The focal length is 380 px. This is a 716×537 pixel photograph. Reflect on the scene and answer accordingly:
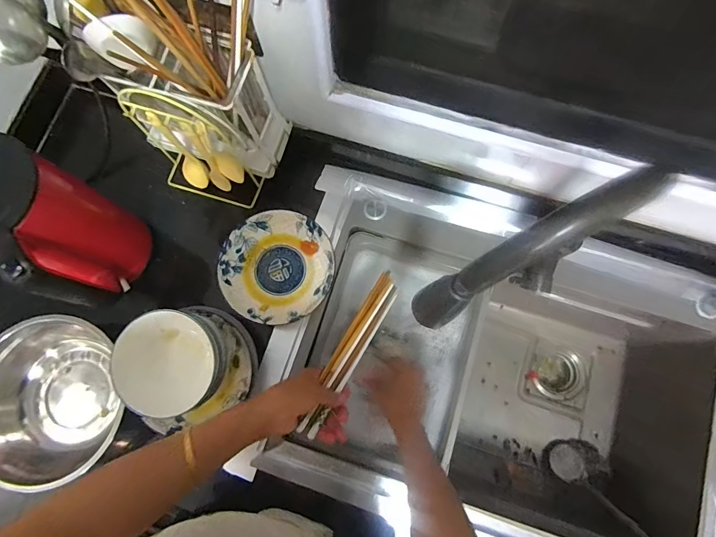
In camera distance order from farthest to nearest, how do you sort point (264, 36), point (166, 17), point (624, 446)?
1. point (624, 446)
2. point (264, 36)
3. point (166, 17)

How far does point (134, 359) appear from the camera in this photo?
485mm

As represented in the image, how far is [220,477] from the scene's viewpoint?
650 mm

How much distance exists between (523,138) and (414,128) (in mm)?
179

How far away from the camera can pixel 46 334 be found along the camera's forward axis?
0.569 metres

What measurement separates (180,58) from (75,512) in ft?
1.575

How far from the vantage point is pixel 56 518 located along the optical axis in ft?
1.000

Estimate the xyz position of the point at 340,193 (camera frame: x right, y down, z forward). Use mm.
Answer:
(-30, -126, 648)

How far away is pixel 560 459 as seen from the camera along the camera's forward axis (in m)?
0.739

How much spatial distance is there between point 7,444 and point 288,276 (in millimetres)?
431

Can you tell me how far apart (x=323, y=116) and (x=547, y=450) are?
75.2 cm

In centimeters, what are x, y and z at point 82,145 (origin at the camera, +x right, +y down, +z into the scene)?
(-54.2, -24.0, 74.9)

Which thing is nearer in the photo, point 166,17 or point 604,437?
point 166,17

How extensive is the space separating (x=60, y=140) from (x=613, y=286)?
1.033m

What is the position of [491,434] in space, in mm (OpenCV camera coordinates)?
(265, 331, 759)

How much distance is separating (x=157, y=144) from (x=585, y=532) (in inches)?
37.09

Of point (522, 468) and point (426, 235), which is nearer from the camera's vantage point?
point (426, 235)

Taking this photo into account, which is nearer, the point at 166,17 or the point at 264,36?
the point at 166,17

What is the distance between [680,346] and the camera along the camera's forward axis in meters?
0.664

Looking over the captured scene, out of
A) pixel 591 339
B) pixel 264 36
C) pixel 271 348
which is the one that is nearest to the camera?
pixel 264 36

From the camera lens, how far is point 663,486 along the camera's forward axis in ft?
2.029

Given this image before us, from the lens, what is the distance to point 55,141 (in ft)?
2.316

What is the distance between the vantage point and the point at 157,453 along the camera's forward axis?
37.5cm
